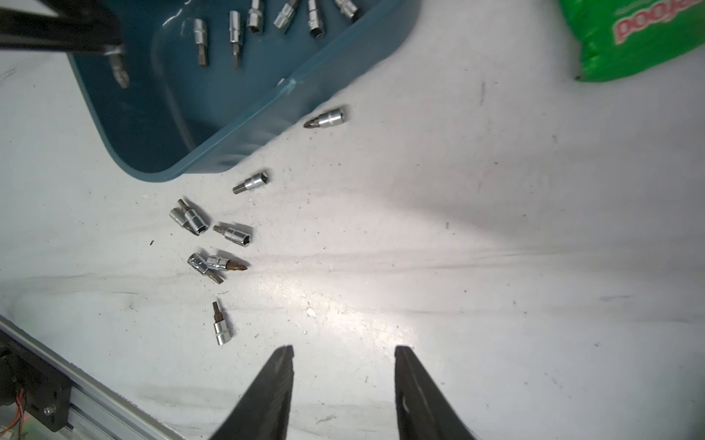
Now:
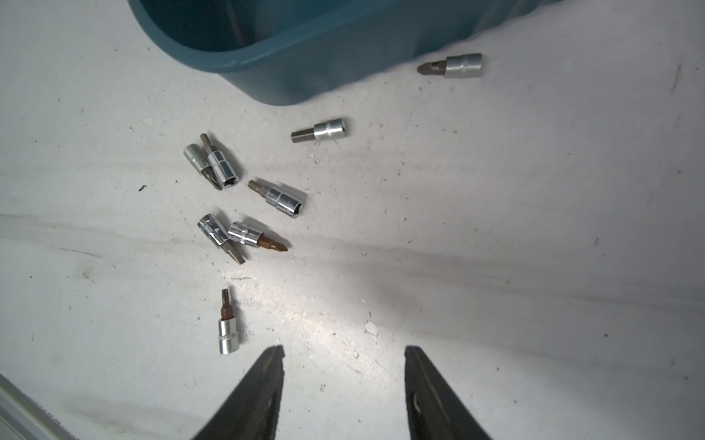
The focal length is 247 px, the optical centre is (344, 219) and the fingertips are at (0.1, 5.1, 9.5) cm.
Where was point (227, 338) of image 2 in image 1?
[221, 334]
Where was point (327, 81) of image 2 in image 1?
[243, 152]
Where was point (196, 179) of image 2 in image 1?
[183, 230]
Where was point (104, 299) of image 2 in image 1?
[145, 321]
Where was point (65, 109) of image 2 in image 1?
[95, 198]
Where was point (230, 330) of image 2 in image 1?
[222, 328]
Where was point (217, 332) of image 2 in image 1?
[214, 331]
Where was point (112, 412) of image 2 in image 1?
[165, 394]
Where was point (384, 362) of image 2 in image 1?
[323, 334]
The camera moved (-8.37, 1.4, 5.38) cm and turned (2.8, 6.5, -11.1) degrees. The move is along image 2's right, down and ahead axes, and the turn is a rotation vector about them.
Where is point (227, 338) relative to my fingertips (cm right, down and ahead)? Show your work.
In image 1: (221, 334)
Lens distortion: small
With the camera's turn undone = (221, 334) rotated by (-2.8, -6.5, 11.1) degrees = (157, 327)
Parallax in x = 157 - 227 = -70 px
Pixels from centre = 157 - 344 = -187 px
Depth = (focal length × move right - pixels from centre × move ahead) / parallax = (247 × (-8.37) - (-187) × 5.38) / (-70) = (-2067.39 - (-1006.06)) / (-70) = -1061.33 / (-70) = 15.2 cm
Right of the camera ≈ -7.1 cm
Down from the camera ≈ 6.8 cm
Offset = (right, down, depth) - fingertips = (-7.1, 6.8, 15.2) - (0.1, 5.1, 9.5) = (-7.2, 1.7, 5.7) cm
If I closed now, would that point be between the fingertips? no
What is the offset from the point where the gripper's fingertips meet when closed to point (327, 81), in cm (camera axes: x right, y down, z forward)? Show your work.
In image 1: (243, 152)
Lens distortion: small
With the camera's turn undone = (243, 152) rotated by (-2.8, -6.5, 11.1) degrees = (225, 140)
Parallax in x = 225 - 327 = -102 px
Pixels from centre = 225 - 344 = -119 px
Depth = (focal length × move right - pixels from centre × move ahead) / parallax = (247 × (-8.37) - (-119) × 5.38) / (-102) = (-2067.39 - (-640.22)) / (-102) = -1427.17 / (-102) = 14.0 cm
Right of the camera ≈ -1.0 cm
Down from the camera ≈ -7.3 cm
Offset = (right, down, depth) - fingertips = (-1.0, -7.3, 14.0) - (0.1, 5.1, 9.5) = (-1.1, -12.4, 4.5) cm
If I closed now, would that point be between the fingertips? no
